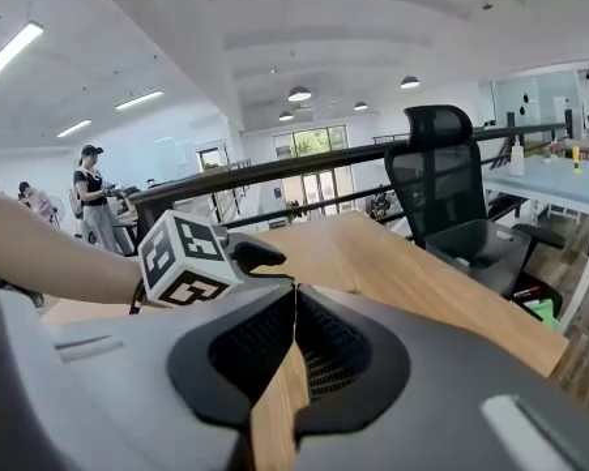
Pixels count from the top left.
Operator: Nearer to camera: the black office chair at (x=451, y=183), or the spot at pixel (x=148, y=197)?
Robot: black office chair at (x=451, y=183)
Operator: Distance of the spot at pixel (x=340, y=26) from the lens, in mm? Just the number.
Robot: 2754
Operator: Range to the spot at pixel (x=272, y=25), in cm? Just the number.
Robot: 253.9
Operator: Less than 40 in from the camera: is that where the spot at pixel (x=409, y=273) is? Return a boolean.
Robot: true
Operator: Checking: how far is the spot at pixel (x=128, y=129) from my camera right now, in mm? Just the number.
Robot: 3952
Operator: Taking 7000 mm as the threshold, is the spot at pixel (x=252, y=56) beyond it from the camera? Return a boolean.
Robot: false
